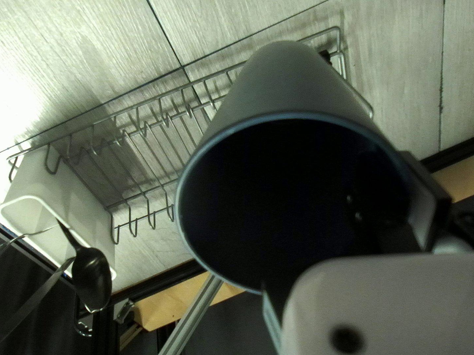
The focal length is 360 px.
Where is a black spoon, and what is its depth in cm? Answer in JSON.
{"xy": [90, 266], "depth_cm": 34.6}
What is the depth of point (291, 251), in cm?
16.1
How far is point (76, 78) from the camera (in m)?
0.371
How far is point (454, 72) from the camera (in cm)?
47.7
